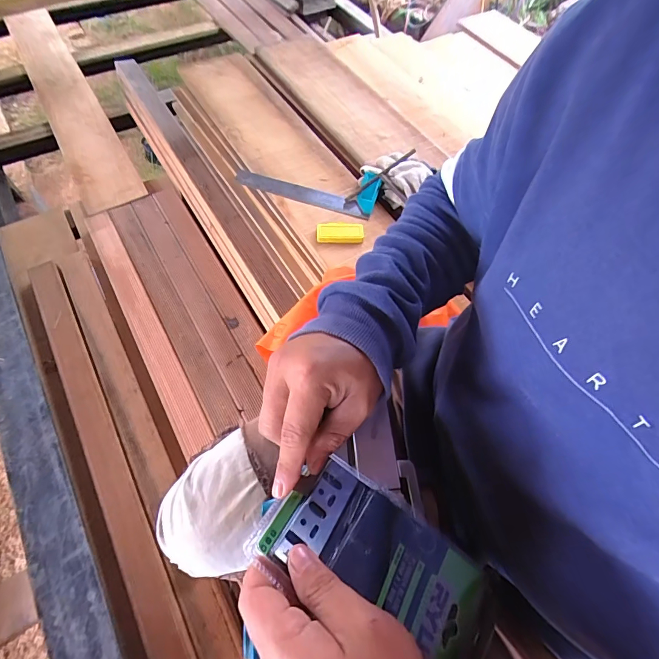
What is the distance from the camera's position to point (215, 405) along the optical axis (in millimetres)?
867

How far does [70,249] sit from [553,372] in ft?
4.363

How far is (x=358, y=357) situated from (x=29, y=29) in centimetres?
281.2

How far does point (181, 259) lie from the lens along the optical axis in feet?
3.585

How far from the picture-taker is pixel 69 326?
3.291 ft

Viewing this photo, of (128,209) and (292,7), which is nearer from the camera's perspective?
(128,209)

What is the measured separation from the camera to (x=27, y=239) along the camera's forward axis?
3.848ft

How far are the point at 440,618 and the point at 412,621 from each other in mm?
21

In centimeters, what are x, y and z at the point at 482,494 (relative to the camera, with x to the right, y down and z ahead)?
(12.4, 13.4, 30.9)

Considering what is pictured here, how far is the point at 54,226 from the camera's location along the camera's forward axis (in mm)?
1244

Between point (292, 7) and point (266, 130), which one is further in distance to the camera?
point (292, 7)

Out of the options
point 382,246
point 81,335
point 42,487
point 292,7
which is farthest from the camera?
point 292,7

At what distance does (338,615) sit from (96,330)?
39.81 inches

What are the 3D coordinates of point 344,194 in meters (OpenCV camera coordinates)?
(0.033, -0.284, 0.804)

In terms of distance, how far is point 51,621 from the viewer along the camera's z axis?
0.642m

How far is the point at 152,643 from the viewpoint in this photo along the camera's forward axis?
67.8 cm

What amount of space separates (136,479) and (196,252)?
625mm

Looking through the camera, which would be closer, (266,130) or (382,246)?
(382,246)

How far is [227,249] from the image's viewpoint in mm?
1010

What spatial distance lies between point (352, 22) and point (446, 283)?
2.642 m

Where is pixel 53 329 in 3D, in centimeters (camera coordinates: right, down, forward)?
(-72.2, -0.1, 100.1)

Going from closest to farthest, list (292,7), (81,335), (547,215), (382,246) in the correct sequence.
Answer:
1. (547,215)
2. (382,246)
3. (81,335)
4. (292,7)

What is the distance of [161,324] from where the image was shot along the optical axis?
98.0 cm
